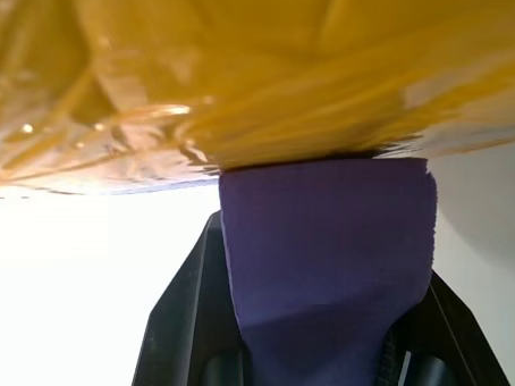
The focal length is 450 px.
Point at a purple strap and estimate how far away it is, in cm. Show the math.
Location: (327, 246)
Edge pixels: (232, 302), (428, 281)
Apparent size = sqrt((428 - 232)^2 + (302 - 281)^2) = 197 px
Actual size ≈ 2.8 cm
Depth = focal length * actual size / apparent size = 450 * 2.8 / 197 = 6.4 cm
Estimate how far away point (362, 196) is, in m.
0.060
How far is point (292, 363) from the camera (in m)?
0.066
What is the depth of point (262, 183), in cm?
5.9
